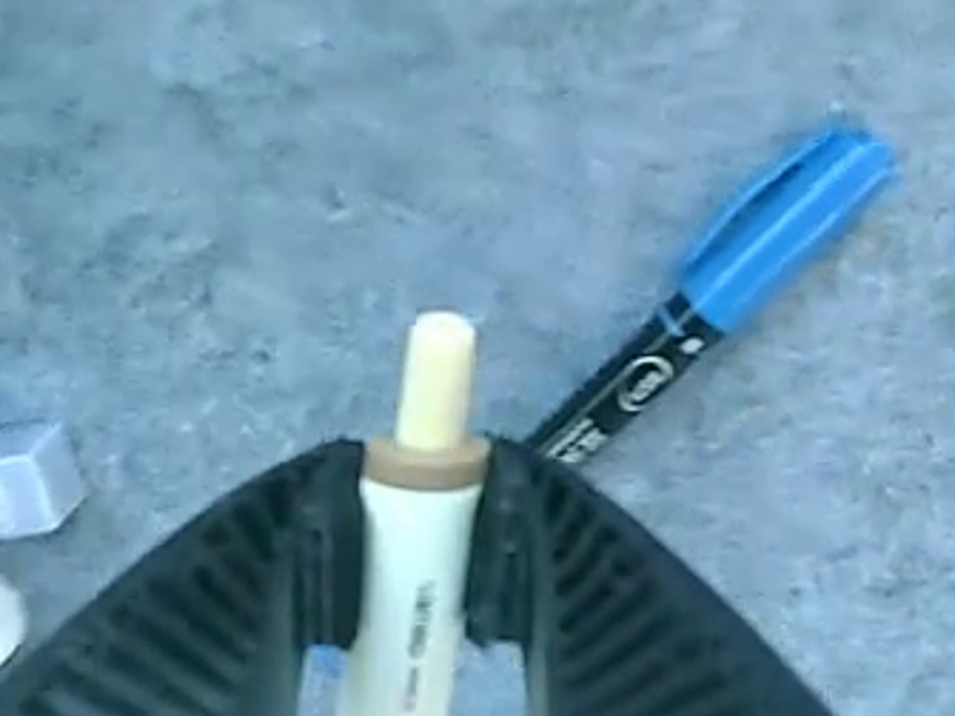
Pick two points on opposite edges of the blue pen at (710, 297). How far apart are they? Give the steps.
True span ≈ 1.4 cm
Edge pixels: (682, 266), (738, 328)
Span in pixels = √((738 - 682)² + (328 - 266)²) = 84 px
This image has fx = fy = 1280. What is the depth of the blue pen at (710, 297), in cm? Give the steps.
Distance from the camera = focal length · true span / span in pixels = 1280 · 1.4 / 84 = 21.3 cm
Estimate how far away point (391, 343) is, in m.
0.234
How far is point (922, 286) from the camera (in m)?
0.223
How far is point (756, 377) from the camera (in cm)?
23.0
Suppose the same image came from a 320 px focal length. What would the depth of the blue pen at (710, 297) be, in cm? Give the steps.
Distance from the camera = focal length · true span / span in pixels = 320 · 1.4 / 84 = 5.3 cm
